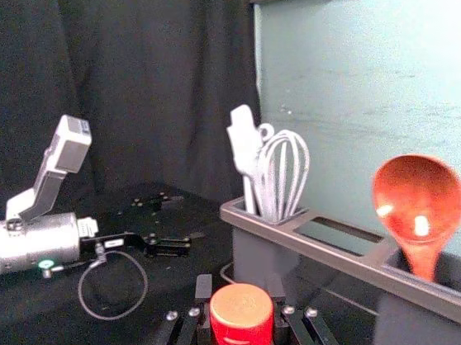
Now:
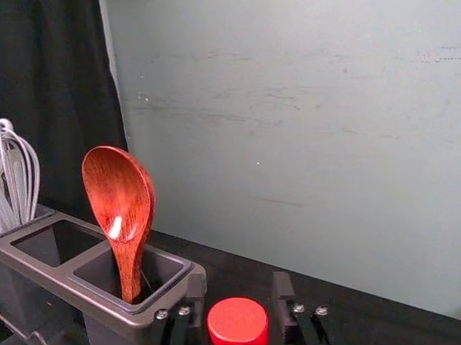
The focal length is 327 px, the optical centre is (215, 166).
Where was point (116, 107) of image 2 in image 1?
[258, 118]
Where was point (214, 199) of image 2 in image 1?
[351, 215]
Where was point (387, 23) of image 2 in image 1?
out of view
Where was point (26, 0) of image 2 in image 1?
[197, 21]
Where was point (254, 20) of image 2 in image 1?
[426, 37]
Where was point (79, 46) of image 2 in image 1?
[233, 61]
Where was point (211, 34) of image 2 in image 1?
[371, 51]
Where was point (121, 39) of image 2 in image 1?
[271, 55]
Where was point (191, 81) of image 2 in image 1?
[342, 96]
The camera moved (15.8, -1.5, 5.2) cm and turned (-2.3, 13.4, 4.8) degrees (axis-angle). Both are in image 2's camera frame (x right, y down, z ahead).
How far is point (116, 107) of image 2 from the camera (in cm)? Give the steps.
Same point in image 1: (258, 118)
Lens distortion: small
With the camera's turn undone = (258, 118) rotated by (2.3, -13.4, -4.8) degrees = (177, 104)
Parallax in x = 177 − 116 = 61 px
Pixels from centre = 177 − 215 = -38 px
Depth = (focal length × move right − pixels from centre × move ahead) ÷ parallax = (327 × 15.8 − (-38) × 5.2) ÷ 61 = (5166.6 − (-197.6)) ÷ 61 = 5364.2 ÷ 61 = 87.9 cm
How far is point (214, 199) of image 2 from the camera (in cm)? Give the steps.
Same point in image 1: (351, 215)
Lens distortion: small
With the camera's turn undone = (351, 215) rotated by (2.3, -13.4, -4.8) degrees = (270, 191)
Parallax in x = 270 − 214 = 56 px
Pixels from centre = 270 − 215 = 55 px
Depth = (focal length × move right − pixels from centre × move ahead) ÷ parallax = (327 × 15.8 − 55 × 5.2) ÷ 56 = (5166.6 − 286) ÷ 56 = 4880.6 ÷ 56 = 87.2 cm
